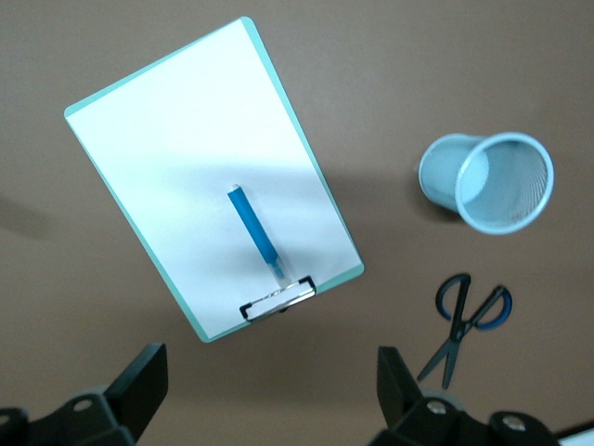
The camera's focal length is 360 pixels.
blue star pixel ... no blue star visible
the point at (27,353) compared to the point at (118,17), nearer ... the point at (118,17)
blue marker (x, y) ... (252,233)
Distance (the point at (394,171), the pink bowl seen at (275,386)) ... not in view
